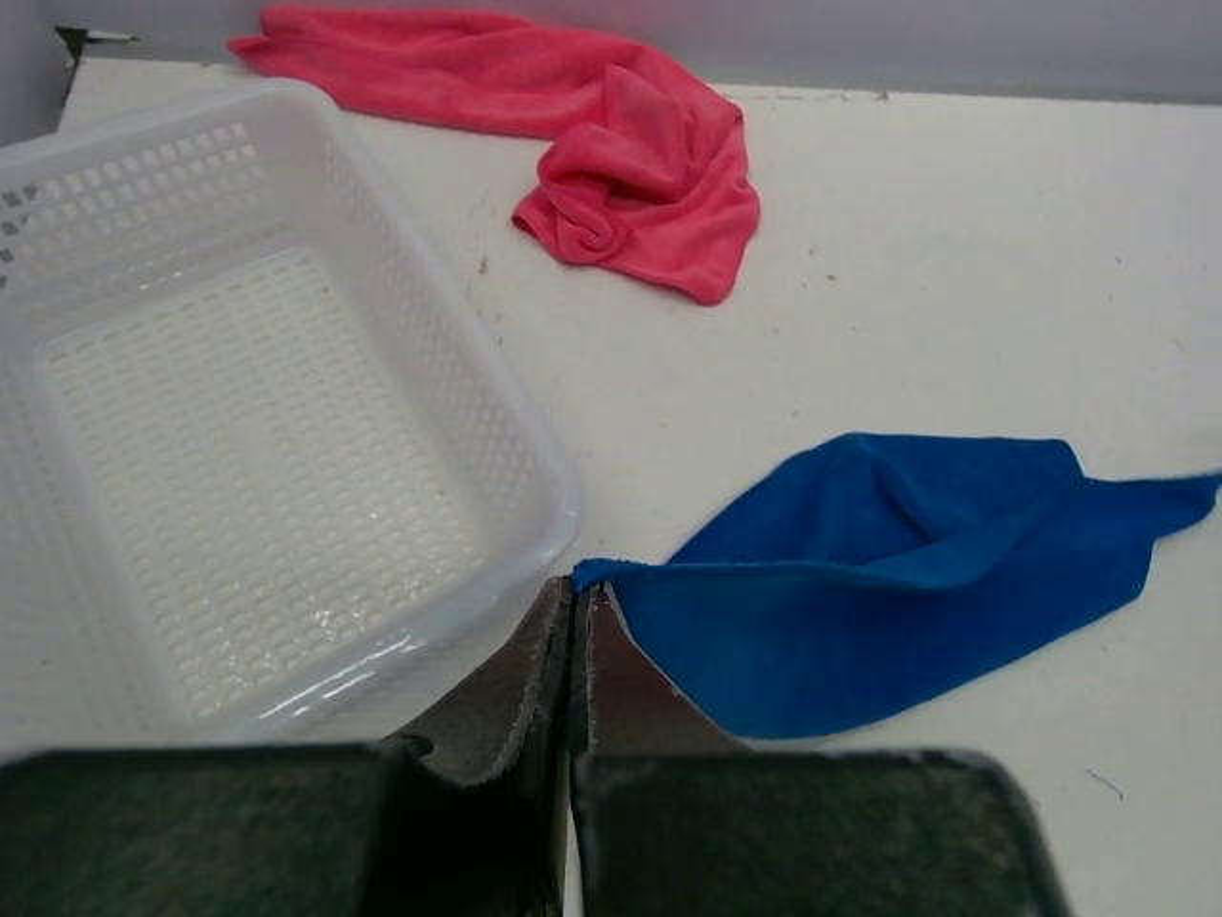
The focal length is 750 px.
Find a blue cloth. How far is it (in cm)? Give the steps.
Pixel: (888, 568)
Opposite edges: (854, 435), (967, 679)
Size in the image = √((967 − 854)² + (679 − 435)²) = 269 px
Actual size ≈ 16.1 cm
Distance = focal length × actual size ÷ size in the image = 750 × 16.1 ÷ 269 = 44.9 cm
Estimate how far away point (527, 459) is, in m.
0.363
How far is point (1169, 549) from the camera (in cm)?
48.5
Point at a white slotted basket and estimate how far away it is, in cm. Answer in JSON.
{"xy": [281, 469], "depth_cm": 44.1}
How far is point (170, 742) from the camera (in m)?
0.371
